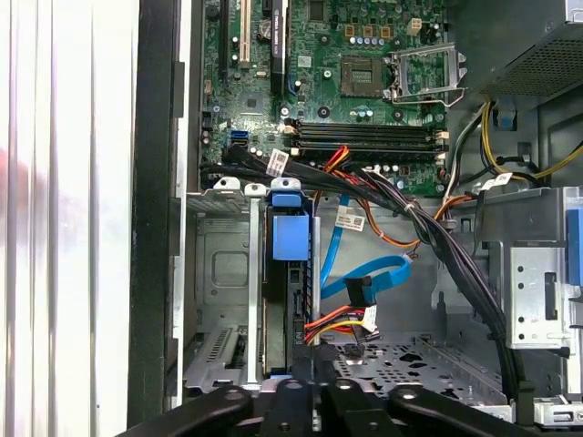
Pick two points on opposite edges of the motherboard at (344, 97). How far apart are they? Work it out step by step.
Physical size ≈ 22.8 cm
Endpoints: (203, 97), (434, 97)
Apparent size = 434 - 203 = 231 px
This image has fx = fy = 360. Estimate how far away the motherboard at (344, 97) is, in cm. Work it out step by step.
Distance from the camera = focal length × physical size / apparent size = 360 × 22.8 / 231 = 35.5 cm
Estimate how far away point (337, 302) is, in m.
0.368
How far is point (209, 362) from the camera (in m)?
0.248
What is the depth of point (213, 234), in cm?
36.1
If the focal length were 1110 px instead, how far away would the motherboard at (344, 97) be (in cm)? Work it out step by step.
Distance from the camera = focal length × physical size / apparent size = 1110 × 22.8 / 231 = 109.6 cm
